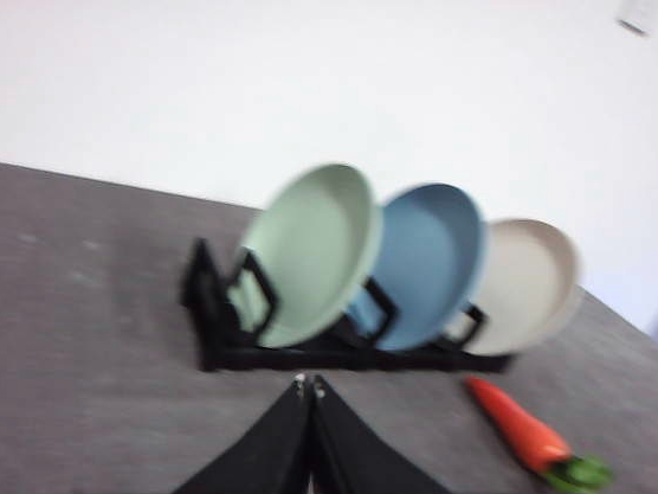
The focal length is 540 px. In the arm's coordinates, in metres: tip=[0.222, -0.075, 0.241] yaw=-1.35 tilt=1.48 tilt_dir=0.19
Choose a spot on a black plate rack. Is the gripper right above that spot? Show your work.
Black plate rack: at (276, 351)
Where the gripper would land: below the image
Offset right in the image ≈ 0.037 m
Offset up in the image ≈ 0.337 m
Image right, in the arm's axes = (cos(yaw), sin(yaw)) = (cos(-1.35), sin(-1.35)) = (0.219, -0.976)
Image up, in the arm's axes = (-sin(yaw), cos(yaw)) = (0.976, 0.219)
Move = offset right * image right + offset up * image up = 0.037 * (0.219, -0.976) + 0.337 * (0.976, 0.219) = (0.337, 0.038) m
New position = tip + move = (0.222, -0.075) + (0.337, 0.038) = (0.559, -0.037) m
Length of the move = sqrt(0.337^2 + 0.038^2) = 0.339 m
Lined up (within 0.02 m)? 0.339 >= 0.02, so no
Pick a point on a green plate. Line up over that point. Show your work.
Green plate: at (310, 250)
Where the gripper would land: below the image
Offset right in the image ≈ 0.044 m
Offset up in the image ≈ 0.410 m
Image right, in the arm's axes = (cos(yaw), sin(yaw)) = (cos(-1.35), sin(-1.35)) = (0.219, -0.976)
Image up, in the arm's axes = (-sin(yaw), cos(yaw)) = (0.976, 0.219)
Move = offset right * image right + offset up * image up = 0.044 * (0.219, -0.976) + 0.410 * (0.976, 0.219) = (0.410, 0.047) m
New position = tip + move = (0.222, -0.075) + (0.410, 0.047) = (0.632, -0.028) m
Length of the move = sqrt(0.410^2 + 0.047^2) = 0.413 m
Lined up before moving (within 0.02 m)? 0.413 >= 0.02, so no
